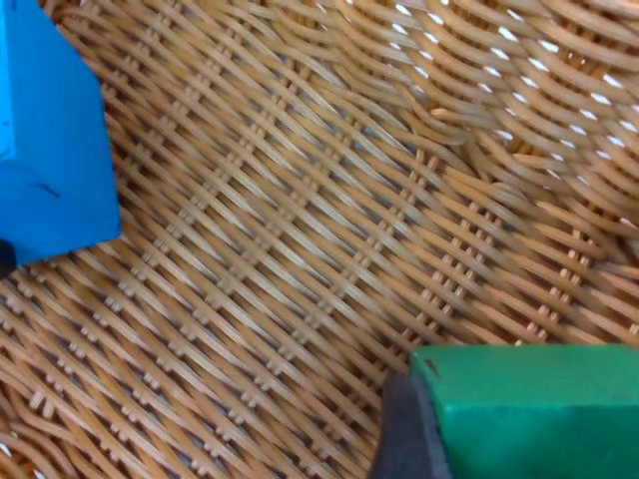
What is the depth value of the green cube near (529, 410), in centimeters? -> 11.1 centimeters
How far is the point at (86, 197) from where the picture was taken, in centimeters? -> 15.6 centimeters
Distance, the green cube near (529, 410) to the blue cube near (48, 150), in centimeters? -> 11.9 centimeters
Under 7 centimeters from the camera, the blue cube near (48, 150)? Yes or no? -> no
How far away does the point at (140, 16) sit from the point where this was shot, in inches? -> 7.5 inches
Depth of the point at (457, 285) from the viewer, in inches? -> 6.4 inches
